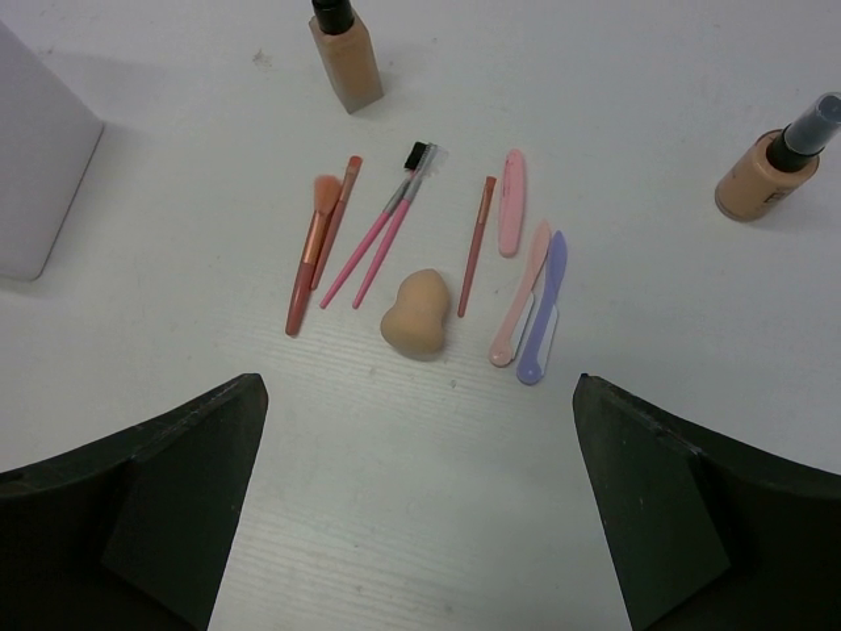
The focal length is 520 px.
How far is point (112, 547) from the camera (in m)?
0.078
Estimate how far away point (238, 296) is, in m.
0.361
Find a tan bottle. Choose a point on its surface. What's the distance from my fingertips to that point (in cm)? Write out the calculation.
Where the fingertips would meet: pixel (416, 386), depth ≈ 14.9 cm
Tan bottle: pixel (339, 33), depth ≈ 32.6 cm
Ahead = object depth - fingertip depth = 32.6 - 14.9 = 17.7 cm
Right of the fingertips ≈ -4.8 cm
Down from the fingertips ≈ -19.9 cm
Distance = √(ahead² + right² + down²) = √(17.7² + (-4.8)² + (-19.9)²) = 27.1 cm
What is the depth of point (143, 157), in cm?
40.0
